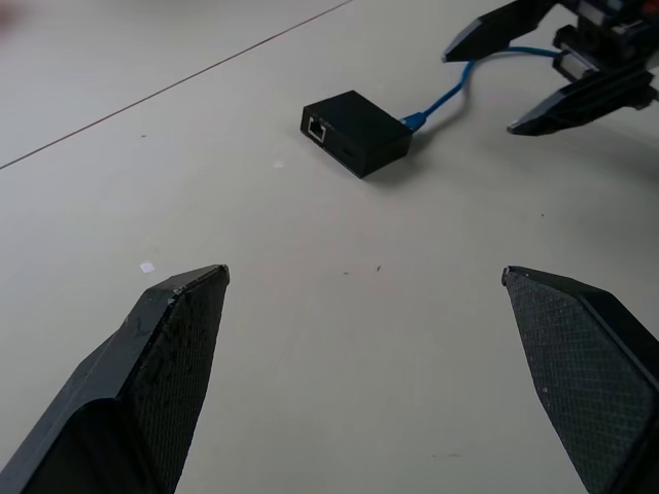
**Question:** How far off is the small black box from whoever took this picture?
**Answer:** About 25.2 centimeters.

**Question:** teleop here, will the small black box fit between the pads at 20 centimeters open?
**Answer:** Yes.

